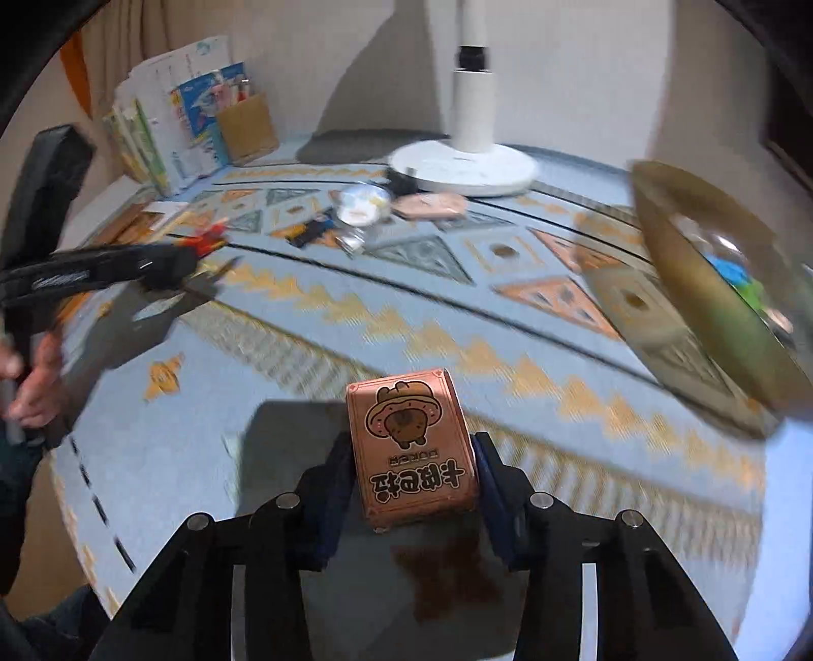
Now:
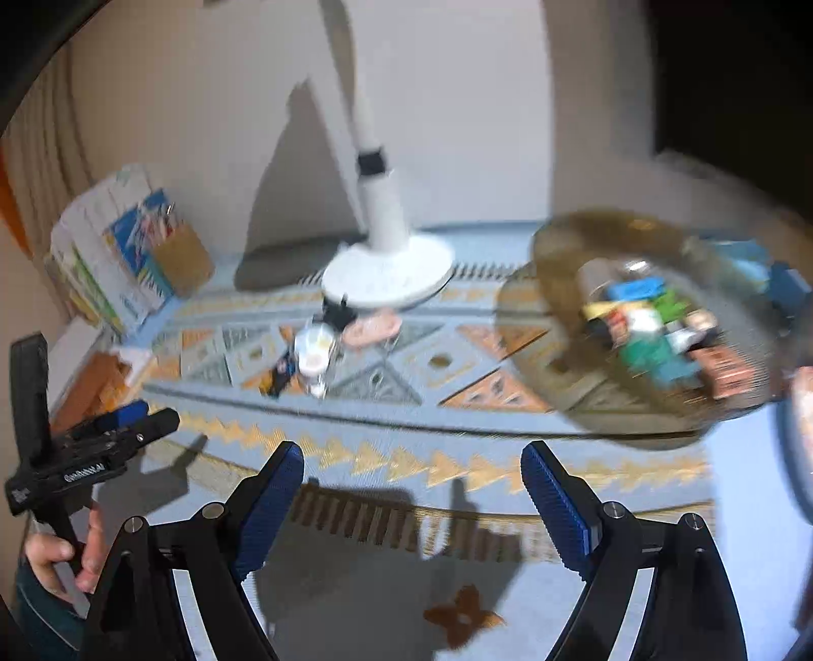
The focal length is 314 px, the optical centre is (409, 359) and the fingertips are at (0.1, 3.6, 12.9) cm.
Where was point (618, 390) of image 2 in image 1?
[695, 352]
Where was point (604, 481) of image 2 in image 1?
[668, 444]
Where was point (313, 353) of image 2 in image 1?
[360, 208]
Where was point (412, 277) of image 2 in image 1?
[489, 173]
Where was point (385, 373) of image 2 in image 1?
[437, 247]
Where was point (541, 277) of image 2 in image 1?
[634, 208]
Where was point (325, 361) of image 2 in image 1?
[371, 217]
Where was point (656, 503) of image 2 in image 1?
[714, 497]
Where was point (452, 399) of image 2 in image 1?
[511, 290]
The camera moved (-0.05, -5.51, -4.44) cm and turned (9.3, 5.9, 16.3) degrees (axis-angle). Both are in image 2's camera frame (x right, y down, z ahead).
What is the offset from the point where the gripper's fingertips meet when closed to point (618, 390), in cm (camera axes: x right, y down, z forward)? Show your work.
Same point in image 1: (695, 352)
Lens distortion: too large to triangulate
Depth by eye ~ 21.0 cm
Right of the camera ~ 16.6 cm
Down from the camera ~ 2.4 cm
Offset = (right, down, depth) - fingertips = (16.6, 2.4, 21.0) - (0.1, 3.6, 12.9) = (16.5, -1.2, 8.1) cm
Between the fingers? no
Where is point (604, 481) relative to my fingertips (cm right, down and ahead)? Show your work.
Same point in image 1: (668, 444)
Lens distortion: too large to triangulate
Depth by eye ~ 16.7 cm
Right of the camera ~ 12.9 cm
Down from the camera ~ 8.1 cm
Offset = (right, down, depth) - fingertips = (12.9, 8.1, 16.7) - (0.1, 3.6, 12.9) = (12.8, 4.5, 3.8) cm
Between the fingers? no
